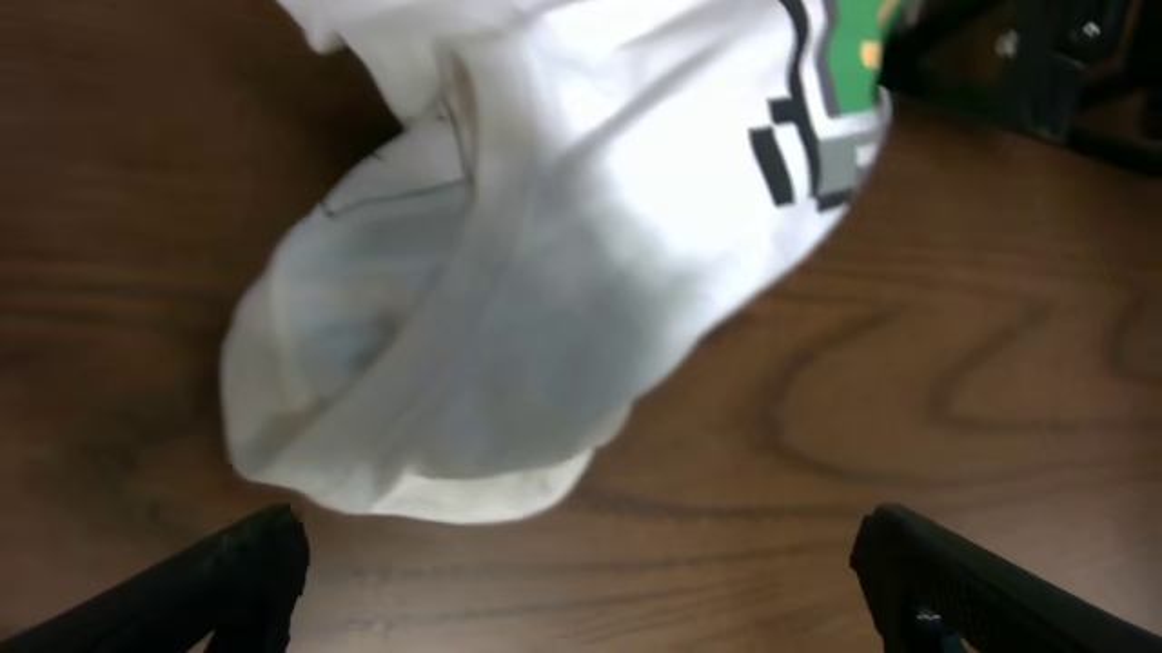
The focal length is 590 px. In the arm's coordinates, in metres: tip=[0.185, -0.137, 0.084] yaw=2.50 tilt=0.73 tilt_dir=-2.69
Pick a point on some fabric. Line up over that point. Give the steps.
Fabric: pixel (623, 169)
Going straight down, the gripper lands at: (482, 494)
Error right in the picture ≈ 0.029 m
Error up in the picture ≈ 0.088 m
Picture right, in the arm's axes = (cos(yaw), sin(yaw)) = (cos(2.50), sin(2.50)) = (-0.801, 0.598)
Picture up, in the arm's axes = (-sin(yaw), cos(yaw)) = (-0.598, -0.801)
Move = error right × picture right + error up × picture up = 0.029 × (-0.801, 0.598) + 0.088 × (-0.598, -0.801) = (-0.076, -0.053) m
Goal = tip + move = (0.185, -0.137) + (-0.076, -0.053) = (0.109, -0.190) m
Length of the move = √((-0.076)² + (-0.053)²) = 0.093 m
Lined up already (within 0.02 m)? 0.093 ≥ 0.02, so no
